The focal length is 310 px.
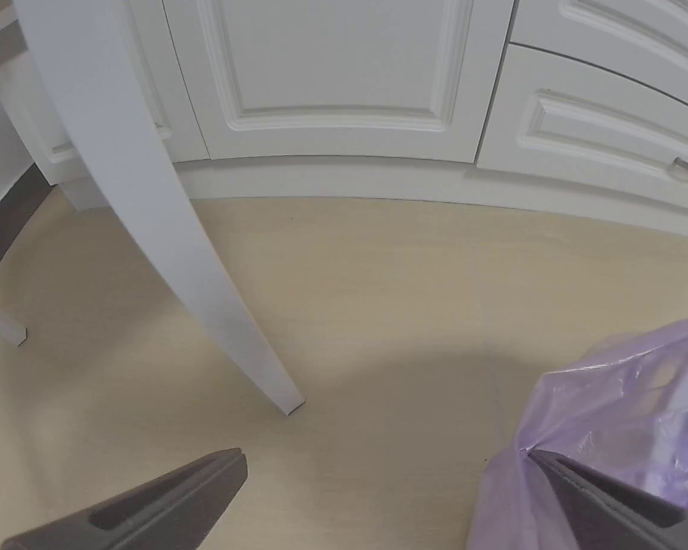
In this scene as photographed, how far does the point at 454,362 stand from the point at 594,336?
0.691 feet

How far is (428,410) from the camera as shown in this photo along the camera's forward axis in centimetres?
29.7

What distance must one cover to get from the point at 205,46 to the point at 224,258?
286 mm

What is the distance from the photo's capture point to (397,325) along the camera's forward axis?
36.3 centimetres

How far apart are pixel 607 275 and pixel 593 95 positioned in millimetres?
275

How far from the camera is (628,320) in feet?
1.101

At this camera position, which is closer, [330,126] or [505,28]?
[505,28]

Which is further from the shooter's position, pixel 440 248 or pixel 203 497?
pixel 440 248

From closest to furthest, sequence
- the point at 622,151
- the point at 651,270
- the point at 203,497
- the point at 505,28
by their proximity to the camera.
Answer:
the point at 203,497 < the point at 505,28 < the point at 622,151 < the point at 651,270

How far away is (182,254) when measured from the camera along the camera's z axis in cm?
12.3

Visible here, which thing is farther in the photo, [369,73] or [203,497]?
[369,73]

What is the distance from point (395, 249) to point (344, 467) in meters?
0.292

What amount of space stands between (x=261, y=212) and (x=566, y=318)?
488 mm

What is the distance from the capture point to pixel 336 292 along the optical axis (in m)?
0.399

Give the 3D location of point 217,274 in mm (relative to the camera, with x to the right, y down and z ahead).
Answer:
(-59, -1, 141)

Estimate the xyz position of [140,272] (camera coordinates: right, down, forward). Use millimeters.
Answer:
(-321, -9, 447)

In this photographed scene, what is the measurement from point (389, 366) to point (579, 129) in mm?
417

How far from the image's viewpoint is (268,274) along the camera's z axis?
0.425 metres

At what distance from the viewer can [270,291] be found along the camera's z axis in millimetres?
407

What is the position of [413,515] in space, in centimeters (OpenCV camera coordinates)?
(6.0, 22.4, 23.3)

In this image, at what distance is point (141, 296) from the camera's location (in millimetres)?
417

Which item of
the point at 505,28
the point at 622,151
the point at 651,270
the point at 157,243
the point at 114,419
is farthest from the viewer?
the point at 651,270

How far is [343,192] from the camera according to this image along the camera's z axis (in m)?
0.507
